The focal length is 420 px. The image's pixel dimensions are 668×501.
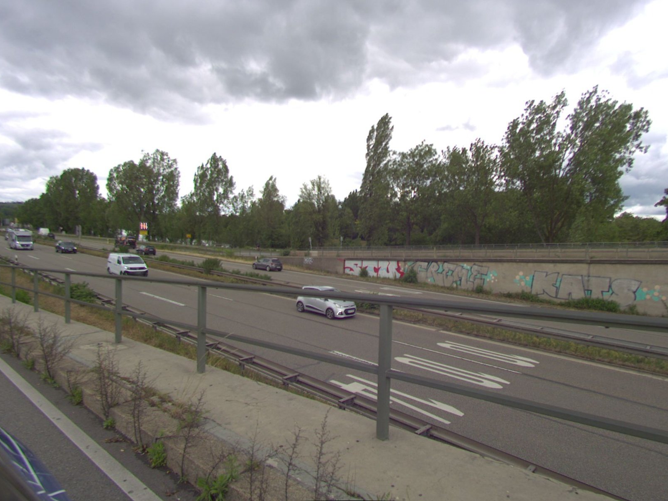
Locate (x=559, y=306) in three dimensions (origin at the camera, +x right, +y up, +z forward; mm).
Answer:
(16622, -4037, 30043)

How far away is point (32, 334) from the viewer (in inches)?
274

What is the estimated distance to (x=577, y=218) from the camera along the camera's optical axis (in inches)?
1767

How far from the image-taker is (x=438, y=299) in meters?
31.9

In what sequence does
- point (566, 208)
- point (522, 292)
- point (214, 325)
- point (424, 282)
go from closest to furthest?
point (214, 325) → point (522, 292) → point (424, 282) → point (566, 208)

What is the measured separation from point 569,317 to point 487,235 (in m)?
29.9

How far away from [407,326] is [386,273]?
67.9ft

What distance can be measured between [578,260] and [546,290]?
3156 millimetres

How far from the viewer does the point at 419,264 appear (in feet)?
128

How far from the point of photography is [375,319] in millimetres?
22708

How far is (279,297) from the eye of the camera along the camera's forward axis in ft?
81.2

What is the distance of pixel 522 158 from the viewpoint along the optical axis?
44910 mm

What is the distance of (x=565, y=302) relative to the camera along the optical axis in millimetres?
29942

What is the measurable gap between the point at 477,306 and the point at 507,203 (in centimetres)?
1598

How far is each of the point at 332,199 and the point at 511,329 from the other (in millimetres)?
60325

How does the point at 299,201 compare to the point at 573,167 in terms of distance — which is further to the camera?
the point at 299,201

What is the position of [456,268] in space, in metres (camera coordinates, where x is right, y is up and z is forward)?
(10.80, -1.51, 36.37)

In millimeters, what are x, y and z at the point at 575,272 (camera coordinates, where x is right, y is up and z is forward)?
(17629, -1540, 29672)

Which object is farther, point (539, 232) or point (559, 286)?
point (539, 232)

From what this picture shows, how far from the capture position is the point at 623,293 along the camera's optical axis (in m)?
27.5

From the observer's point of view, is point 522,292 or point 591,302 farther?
point 522,292

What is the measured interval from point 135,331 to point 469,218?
3594 cm

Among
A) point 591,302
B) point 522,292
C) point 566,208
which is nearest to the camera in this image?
point 591,302
